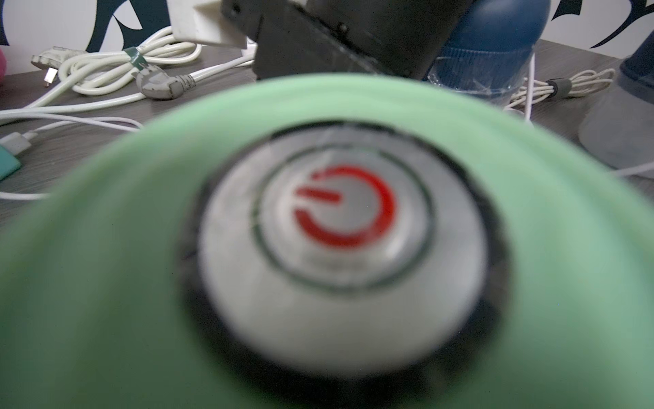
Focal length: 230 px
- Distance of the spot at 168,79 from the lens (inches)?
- 10.4 inches
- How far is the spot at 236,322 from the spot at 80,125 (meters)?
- 0.301 meters
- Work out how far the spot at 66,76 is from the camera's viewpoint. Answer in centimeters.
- 26.0 centimeters
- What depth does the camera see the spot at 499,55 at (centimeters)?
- 13.7 centimeters
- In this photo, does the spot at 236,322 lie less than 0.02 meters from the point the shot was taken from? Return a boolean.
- False
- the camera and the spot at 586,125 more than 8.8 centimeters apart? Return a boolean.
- True
